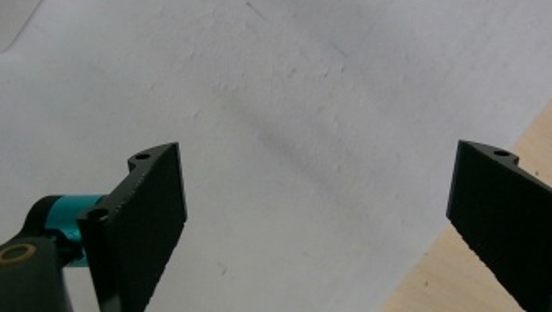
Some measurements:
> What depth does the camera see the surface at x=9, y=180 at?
About 0.208 m from the camera.
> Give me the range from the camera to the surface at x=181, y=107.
Roughly 0.211 m from the viewpoint.
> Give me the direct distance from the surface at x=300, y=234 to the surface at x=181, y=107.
That's roughly 0.107 m.
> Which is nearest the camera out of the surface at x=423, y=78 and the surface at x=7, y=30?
The surface at x=7, y=30.
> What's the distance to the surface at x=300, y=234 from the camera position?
Roughly 0.229 m from the viewpoint.
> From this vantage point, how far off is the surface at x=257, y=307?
I'd estimate 0.234 m.
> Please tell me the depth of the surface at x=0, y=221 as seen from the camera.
Approximately 0.211 m.
